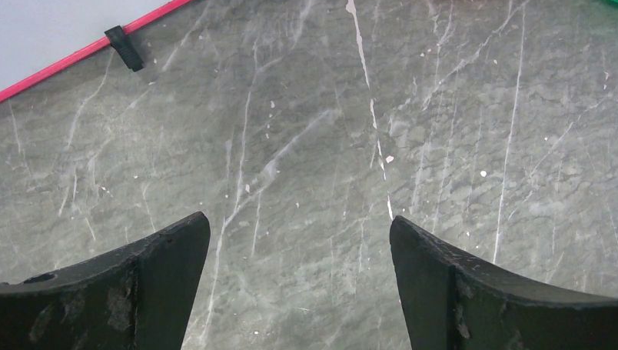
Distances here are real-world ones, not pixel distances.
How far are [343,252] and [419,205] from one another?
95 millimetres

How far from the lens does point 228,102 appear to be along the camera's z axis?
1.014 ft

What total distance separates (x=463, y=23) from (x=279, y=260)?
1.075 feet

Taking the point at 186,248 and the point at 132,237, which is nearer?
the point at 186,248

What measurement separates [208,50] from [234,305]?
23.4 cm

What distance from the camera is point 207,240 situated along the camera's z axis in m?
0.14

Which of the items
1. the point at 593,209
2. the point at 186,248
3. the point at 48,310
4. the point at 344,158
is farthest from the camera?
the point at 593,209

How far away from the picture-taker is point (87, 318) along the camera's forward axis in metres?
0.07

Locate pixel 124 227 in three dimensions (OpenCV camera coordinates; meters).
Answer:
(-0.157, 0.045, 0.281)

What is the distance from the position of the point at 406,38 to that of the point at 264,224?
0.24 m

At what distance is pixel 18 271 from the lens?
262mm

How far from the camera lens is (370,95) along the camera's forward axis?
0.34 meters

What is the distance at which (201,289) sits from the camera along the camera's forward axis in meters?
0.29

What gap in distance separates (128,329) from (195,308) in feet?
0.73

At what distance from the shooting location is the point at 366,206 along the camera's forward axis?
0.33 meters

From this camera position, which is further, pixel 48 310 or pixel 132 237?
pixel 132 237

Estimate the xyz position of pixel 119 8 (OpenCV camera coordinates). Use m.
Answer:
(-0.148, -0.130, 0.260)

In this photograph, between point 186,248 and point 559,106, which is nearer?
point 186,248

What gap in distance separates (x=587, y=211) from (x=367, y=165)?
0.931 feet

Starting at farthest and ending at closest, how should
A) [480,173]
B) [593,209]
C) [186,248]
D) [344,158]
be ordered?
[593,209] → [480,173] → [344,158] → [186,248]

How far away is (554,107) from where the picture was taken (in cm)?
39.0

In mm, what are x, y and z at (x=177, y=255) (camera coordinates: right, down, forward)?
(-45, 28, 113)

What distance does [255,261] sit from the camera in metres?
0.30
